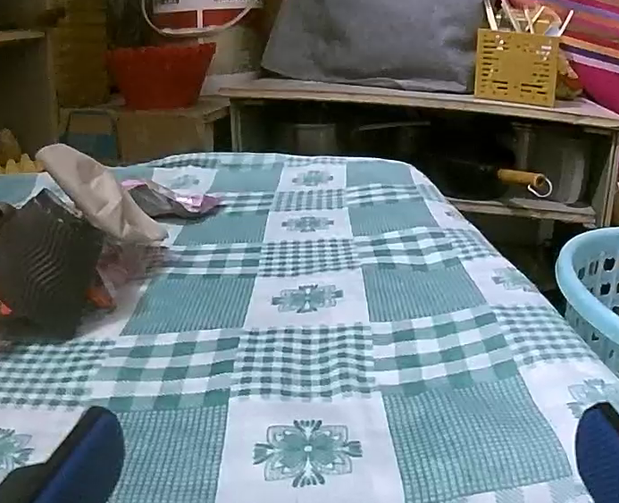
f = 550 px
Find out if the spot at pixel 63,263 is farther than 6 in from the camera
yes

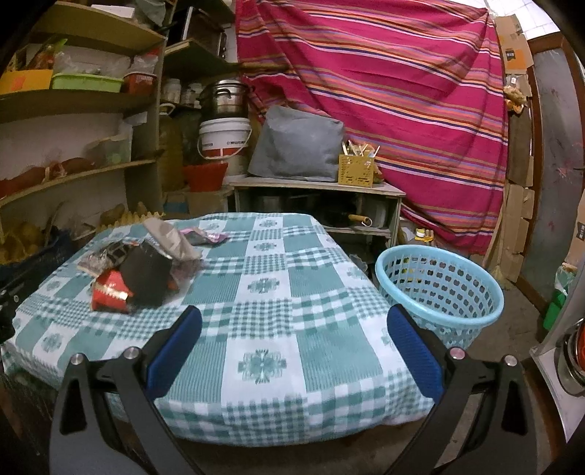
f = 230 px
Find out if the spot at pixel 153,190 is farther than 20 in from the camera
yes

